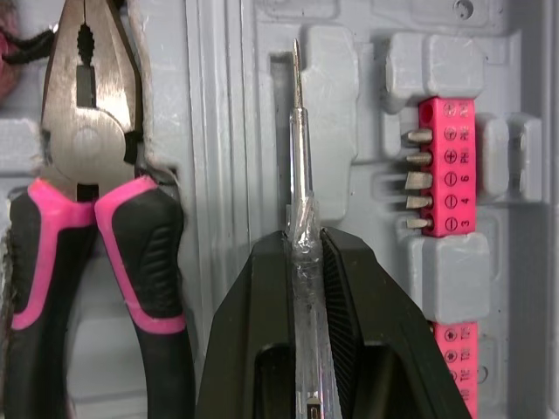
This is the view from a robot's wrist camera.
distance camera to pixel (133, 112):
99 mm.
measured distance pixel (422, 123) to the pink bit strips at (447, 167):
17 mm.
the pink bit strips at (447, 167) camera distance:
112 mm.
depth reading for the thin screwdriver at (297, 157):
105 mm.
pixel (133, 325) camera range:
109 mm.
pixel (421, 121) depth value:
116 mm.
